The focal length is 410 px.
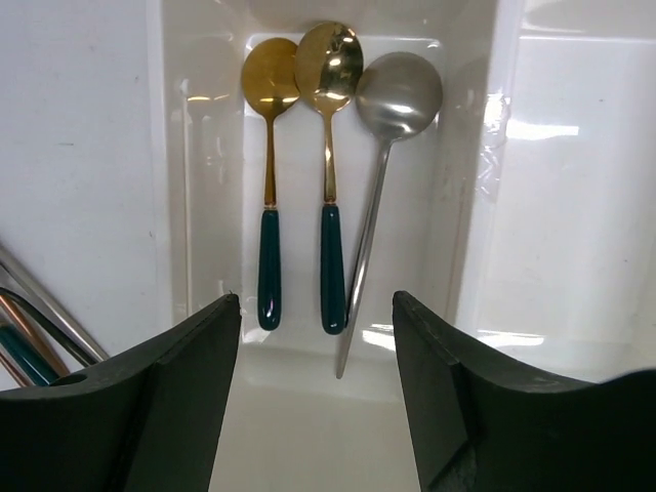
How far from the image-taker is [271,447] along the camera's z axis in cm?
24.8

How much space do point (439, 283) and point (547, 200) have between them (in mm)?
95

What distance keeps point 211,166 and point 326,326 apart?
0.400ft

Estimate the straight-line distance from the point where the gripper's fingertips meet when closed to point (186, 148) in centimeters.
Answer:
9.9

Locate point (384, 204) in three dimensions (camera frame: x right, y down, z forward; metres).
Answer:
(0.035, -0.028, 0.257)

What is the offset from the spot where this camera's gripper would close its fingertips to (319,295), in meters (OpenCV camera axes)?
(-0.002, 0.012, 0.126)

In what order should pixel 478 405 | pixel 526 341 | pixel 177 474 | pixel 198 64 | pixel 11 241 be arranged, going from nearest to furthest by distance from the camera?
pixel 478 405 → pixel 177 474 → pixel 198 64 → pixel 526 341 → pixel 11 241

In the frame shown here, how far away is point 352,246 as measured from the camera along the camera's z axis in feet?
0.869

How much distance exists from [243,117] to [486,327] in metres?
0.210

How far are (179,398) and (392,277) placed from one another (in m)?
0.192

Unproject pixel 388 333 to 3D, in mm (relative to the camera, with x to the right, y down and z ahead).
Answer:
(40, 58, 276)

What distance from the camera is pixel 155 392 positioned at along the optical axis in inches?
3.05

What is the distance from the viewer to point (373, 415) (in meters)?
0.283

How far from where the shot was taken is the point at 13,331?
30.2 cm

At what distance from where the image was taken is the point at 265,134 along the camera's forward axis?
255mm

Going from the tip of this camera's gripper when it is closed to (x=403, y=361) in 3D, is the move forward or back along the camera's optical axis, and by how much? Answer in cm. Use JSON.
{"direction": "back", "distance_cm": 2.3}

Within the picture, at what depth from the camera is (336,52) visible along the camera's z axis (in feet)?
0.719

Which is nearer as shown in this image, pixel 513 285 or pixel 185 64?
pixel 185 64

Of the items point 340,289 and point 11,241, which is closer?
point 340,289

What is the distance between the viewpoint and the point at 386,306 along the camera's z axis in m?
0.272

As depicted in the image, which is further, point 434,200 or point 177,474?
point 434,200

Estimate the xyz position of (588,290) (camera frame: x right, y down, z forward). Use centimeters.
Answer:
(16.8, 2.7, 26.0)

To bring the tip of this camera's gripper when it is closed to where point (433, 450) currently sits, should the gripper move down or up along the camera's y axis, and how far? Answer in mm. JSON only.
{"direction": "down", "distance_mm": 26}

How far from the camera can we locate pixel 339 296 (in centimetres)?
26.1

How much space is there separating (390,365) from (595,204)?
0.167 m

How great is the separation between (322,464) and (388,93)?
0.220 meters

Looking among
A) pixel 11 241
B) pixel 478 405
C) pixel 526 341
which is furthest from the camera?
pixel 11 241
